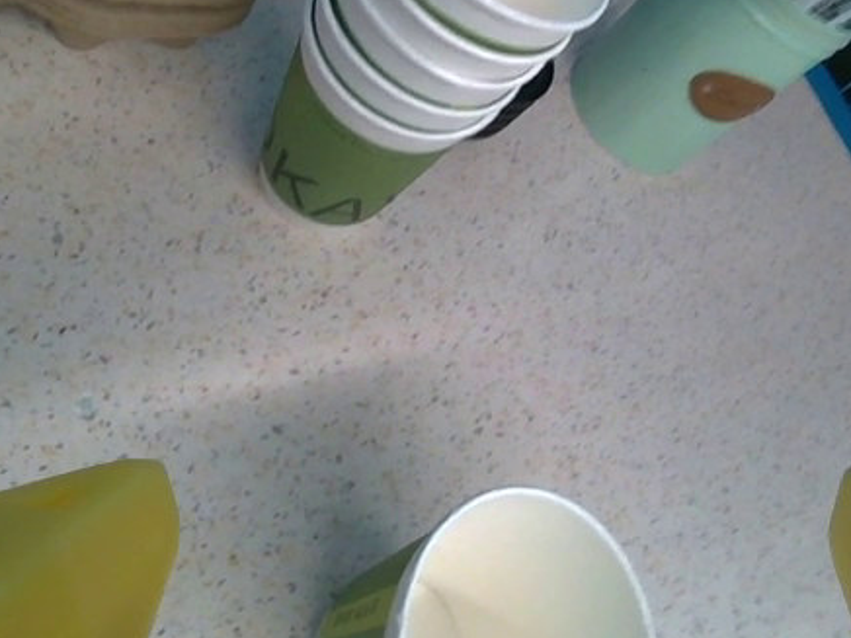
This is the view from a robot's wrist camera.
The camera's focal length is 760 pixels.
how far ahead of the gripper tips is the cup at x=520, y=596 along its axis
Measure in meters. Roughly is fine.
0.12 m
